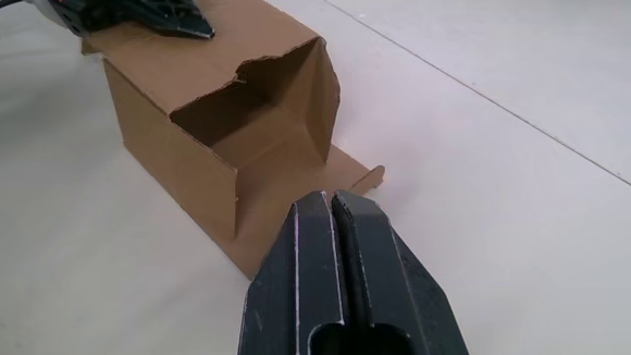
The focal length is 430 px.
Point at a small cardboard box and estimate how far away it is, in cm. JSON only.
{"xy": [211, 152], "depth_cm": 19.5}
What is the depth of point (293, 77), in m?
0.275
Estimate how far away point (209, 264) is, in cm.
22.9
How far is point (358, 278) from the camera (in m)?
0.066
